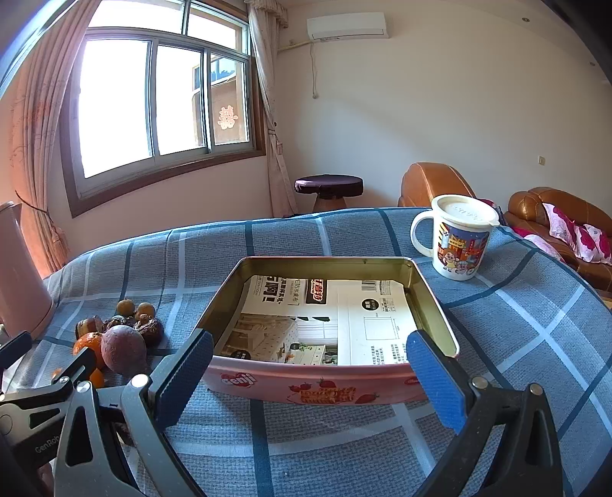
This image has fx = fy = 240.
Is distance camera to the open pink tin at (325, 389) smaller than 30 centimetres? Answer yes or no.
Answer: yes
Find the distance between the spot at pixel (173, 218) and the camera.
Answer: The spot at pixel (173, 218) sits about 127.3 centimetres away.
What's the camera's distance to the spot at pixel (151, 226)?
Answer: Roughly 112.1 centimetres from the viewpoint.
